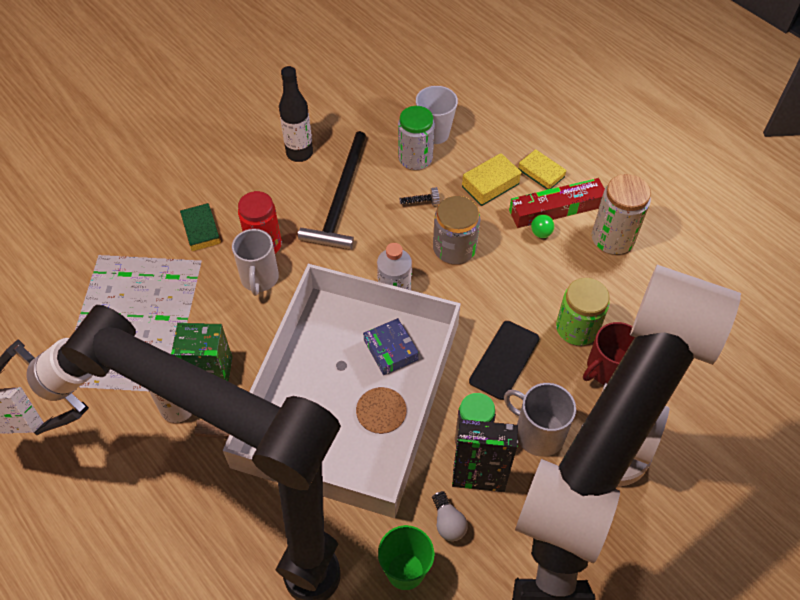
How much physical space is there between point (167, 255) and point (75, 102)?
512 millimetres

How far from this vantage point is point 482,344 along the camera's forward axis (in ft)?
5.403

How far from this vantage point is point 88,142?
192.9cm

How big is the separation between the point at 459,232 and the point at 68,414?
767mm

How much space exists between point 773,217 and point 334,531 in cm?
110.9

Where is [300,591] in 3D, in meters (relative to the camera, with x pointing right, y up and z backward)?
(-0.155, -0.455, -1.361)

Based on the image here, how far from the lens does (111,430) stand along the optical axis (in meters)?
1.549

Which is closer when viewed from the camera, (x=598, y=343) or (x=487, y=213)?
(x=598, y=343)

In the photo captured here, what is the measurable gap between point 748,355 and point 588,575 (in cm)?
53.7

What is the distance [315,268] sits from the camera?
165.1 centimetres

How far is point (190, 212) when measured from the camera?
1.788 m

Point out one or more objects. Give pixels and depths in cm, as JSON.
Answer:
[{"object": "box", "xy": [203, 347], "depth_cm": 150.5}, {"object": "ball", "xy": [542, 226], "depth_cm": 174.9}]

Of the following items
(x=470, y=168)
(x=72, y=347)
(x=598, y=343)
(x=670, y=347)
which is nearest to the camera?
(x=670, y=347)

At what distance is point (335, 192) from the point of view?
182.5 centimetres

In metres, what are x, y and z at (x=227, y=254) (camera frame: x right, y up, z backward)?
(-0.348, 0.092, -1.761)

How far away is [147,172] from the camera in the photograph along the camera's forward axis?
188.1 centimetres

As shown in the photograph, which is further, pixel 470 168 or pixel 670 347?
pixel 470 168

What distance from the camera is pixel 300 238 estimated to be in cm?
176.5
